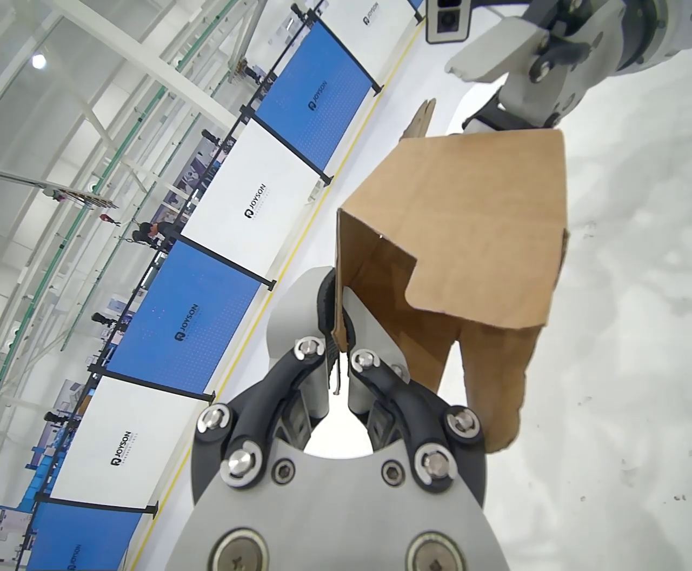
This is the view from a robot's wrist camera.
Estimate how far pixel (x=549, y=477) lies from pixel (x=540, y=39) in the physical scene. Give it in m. Around 0.321 metres.
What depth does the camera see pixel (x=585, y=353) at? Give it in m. Around 0.238 metres.
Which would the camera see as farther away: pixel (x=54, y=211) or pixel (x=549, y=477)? Pixel (x=54, y=211).
